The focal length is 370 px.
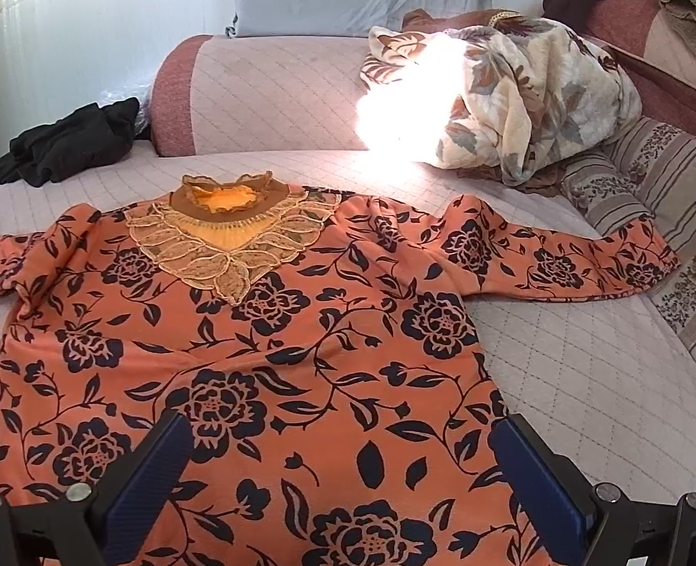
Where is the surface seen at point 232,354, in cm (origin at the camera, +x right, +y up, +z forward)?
(-9.7, -6.0, 29.8)

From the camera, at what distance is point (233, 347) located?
0.304m

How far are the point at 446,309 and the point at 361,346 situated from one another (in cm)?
9.6

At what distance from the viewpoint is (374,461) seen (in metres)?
0.234

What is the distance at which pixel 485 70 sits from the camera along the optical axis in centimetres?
50.7

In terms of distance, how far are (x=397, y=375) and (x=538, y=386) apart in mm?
140

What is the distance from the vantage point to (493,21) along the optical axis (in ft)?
1.824

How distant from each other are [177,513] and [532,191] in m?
0.694

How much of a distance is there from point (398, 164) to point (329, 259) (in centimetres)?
30.9

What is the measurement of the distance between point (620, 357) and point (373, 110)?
58.4 cm

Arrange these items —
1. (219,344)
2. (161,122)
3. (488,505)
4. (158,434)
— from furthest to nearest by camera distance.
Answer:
1. (161,122)
2. (219,344)
3. (488,505)
4. (158,434)

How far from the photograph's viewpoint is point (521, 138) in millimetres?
500

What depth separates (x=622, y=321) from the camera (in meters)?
0.382

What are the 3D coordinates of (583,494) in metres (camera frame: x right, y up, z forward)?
(0.056, -0.048, 0.063)

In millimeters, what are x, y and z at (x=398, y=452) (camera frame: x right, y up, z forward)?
(37, -119, 241)

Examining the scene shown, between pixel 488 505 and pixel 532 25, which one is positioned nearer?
pixel 488 505

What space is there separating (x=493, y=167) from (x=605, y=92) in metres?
0.310

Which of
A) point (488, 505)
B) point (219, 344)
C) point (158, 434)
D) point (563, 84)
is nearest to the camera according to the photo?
point (158, 434)

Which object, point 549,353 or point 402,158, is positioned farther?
point 402,158

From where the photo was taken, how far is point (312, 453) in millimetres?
234

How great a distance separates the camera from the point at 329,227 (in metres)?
0.447

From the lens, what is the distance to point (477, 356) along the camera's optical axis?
0.318 metres
